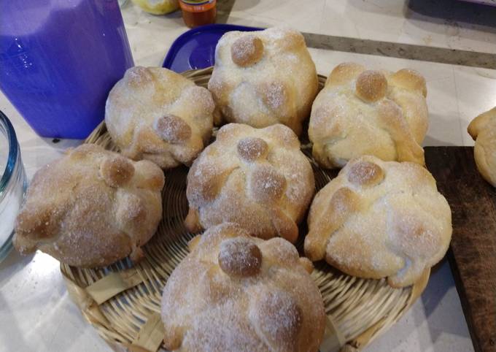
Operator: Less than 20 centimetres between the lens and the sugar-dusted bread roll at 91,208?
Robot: no
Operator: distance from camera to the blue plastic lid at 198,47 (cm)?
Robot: 61.2 centimetres
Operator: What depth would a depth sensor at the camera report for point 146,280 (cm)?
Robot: 44.5 centimetres
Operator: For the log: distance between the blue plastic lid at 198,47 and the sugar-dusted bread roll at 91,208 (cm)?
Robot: 24.9 centimetres
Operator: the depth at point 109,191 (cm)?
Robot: 43.2 centimetres
